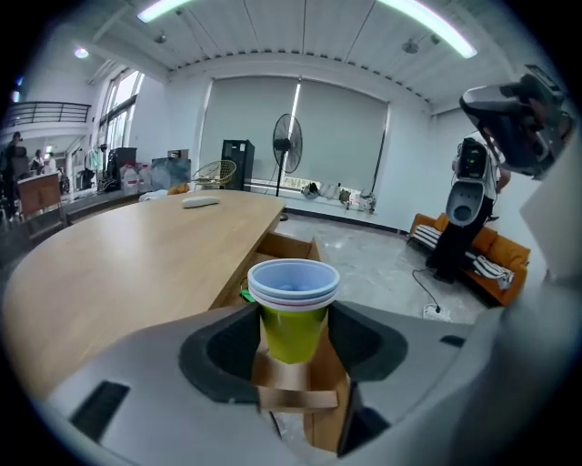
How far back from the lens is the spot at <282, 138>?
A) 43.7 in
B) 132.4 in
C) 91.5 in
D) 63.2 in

D

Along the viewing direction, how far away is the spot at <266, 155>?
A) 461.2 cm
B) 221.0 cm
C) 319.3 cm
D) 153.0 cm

B

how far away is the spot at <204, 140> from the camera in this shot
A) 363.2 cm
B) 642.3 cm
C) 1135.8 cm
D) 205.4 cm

D

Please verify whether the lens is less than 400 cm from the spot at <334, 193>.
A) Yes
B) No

A

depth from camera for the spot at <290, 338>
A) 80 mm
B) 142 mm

A

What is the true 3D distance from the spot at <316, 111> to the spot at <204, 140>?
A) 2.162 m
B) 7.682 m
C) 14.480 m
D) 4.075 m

A

